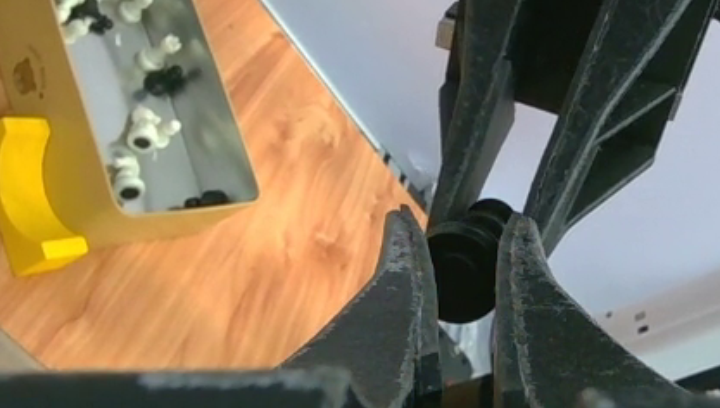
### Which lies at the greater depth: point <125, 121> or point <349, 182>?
Farther: point <349, 182>

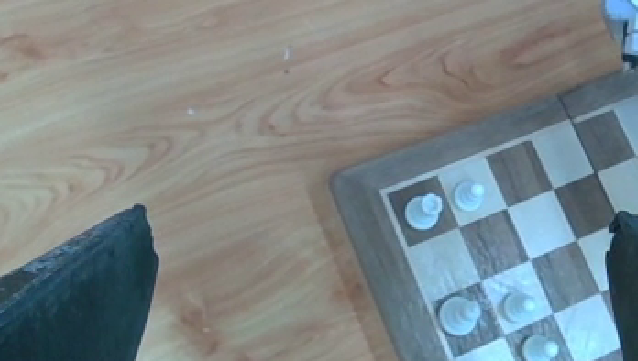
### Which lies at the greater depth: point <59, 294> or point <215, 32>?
Farther: point <215, 32>

